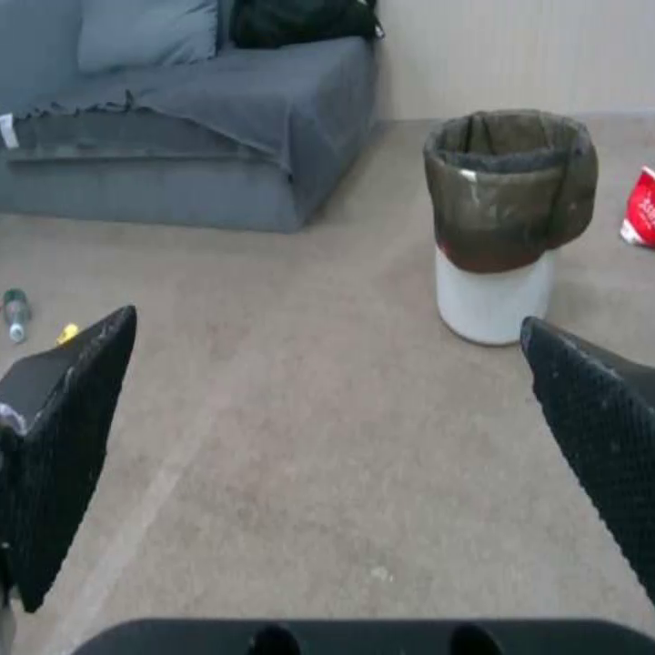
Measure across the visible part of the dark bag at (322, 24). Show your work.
Physical size ≈ 52.6 cm
Opposite edges: (231, 24), (379, 24)
Size in pixels = 379 - 231 = 148 px
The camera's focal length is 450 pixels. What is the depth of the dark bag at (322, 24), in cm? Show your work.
Distance = focal length · physical size / size in pixels = 450 · 52.6 / 148 = 159.9 cm
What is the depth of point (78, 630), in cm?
56.9
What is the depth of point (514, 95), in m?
1.53
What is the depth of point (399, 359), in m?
0.83
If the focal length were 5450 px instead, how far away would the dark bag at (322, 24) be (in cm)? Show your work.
Distance = focal length · physical size / size in pixels = 5450 · 52.6 / 148 = 1937.0 cm
